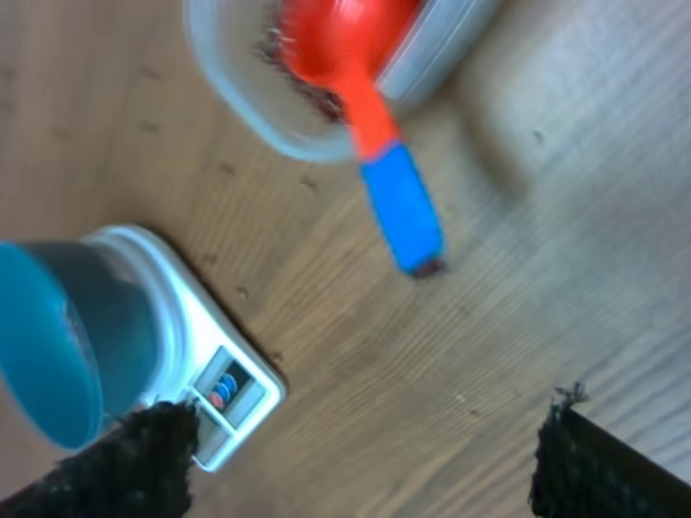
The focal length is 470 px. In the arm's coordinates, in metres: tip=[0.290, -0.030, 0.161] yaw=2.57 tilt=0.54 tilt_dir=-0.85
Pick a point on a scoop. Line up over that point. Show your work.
Scoop: pixel (341, 33)
Going straight down, the gripper lands at: (540, 244)
Error right in the picture ≈ -0.093 m
Error up in the picture ≈ 0.100 m
Picture right, in the arm's axes = (cos(yaw), sin(yaw)) = (cos(2.57), sin(2.57)) = (-0.841, 0.541)
Picture up, in the arm's axes = (-sin(yaw), cos(yaw)) = (-0.541, -0.841)
Move = error right * picture right + error up * picture up = -0.093 * (-0.841, 0.541) + 0.100 * (-0.541, -0.841) = (0.024, -0.134) m
New position = tip + move = (0.290, -0.030) + (0.024, -0.134) = (0.314, -0.164) m
Distance to move = sqrt(0.024^2 + (-0.134)^2) = 0.136 m
Lined up to begin with (within 0.02 m)? 0.136 >= 0.02, so no
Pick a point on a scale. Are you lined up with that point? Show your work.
Scale: pixel (213, 373)
Going straight down, the gripper lands at: (540, 244)
Error right in the picture ≈ -0.232 m
Error up in the picture ≈ -0.134 m
Picture right, in the arm's axes = (cos(yaw), sin(yaw)) = (cos(2.57), sin(2.57)) = (-0.841, 0.541)
Picture up, in the arm's axes = (-sin(yaw), cos(yaw)) = (-0.541, -0.841)
Move = error right * picture right + error up * picture up = -0.232 * (-0.841, 0.541) + (-0.134) * (-0.541, -0.841) = (0.268, -0.013) m
New position = tip + move = (0.290, -0.030) + (0.268, -0.013) = (0.558, -0.043) m
Distance to move = sqrt(0.268^2 + (-0.013)^2) = 0.268 m
Lined up (within 0.02 m)? 0.268 >= 0.02, so no
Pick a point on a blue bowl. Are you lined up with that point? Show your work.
Blue bowl: pixel (98, 360)
Going straight down, the gripper lands at: (540, 244)
Error right in the picture ≈ -0.254 m
Error up in the picture ≈ -0.093 m
Picture right, in the arm's axes = (cos(yaw), sin(yaw)) = (cos(2.57), sin(2.57)) = (-0.841, 0.541)
Picture up, in the arm's axes = (-sin(yaw), cos(yaw)) = (-0.541, -0.841)
Move = error right * picture right + error up * picture up = -0.254 * (-0.841, 0.541) + (-0.093) * (-0.541, -0.841) = (0.264, -0.059) m
New position = tip + move = (0.290, -0.030) + (0.264, -0.059) = (0.554, -0.089) m
Distance to move = sqrt(0.264^2 + (-0.059)^2) = 0.271 m
Lined up (within 0.02 m)? 0.271 >= 0.02, so no
